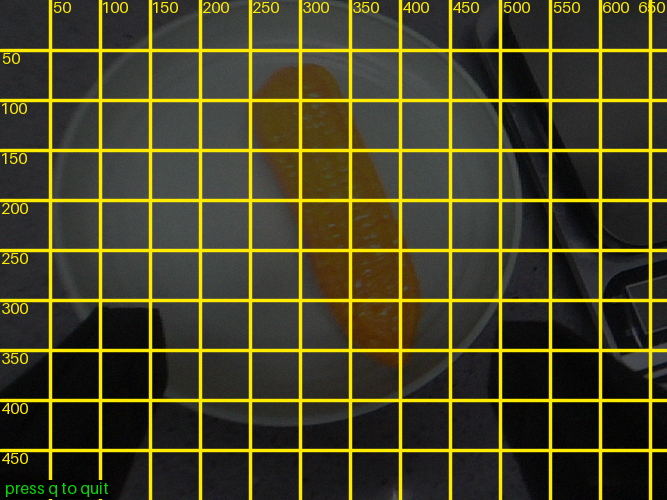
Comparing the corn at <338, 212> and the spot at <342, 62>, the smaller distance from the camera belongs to the corn at <338, 212>.
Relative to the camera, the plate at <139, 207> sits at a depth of 24.7 cm.
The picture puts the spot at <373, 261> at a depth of 21.8 cm.
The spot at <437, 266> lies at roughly 25.3 cm from the camera.
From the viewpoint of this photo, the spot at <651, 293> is 24.9 cm away.
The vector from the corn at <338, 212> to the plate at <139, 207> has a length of 9.2 cm.
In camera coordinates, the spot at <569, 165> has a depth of 25.3 cm.
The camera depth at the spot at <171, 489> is 21.7 cm.
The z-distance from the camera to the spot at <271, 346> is 23.3 cm.
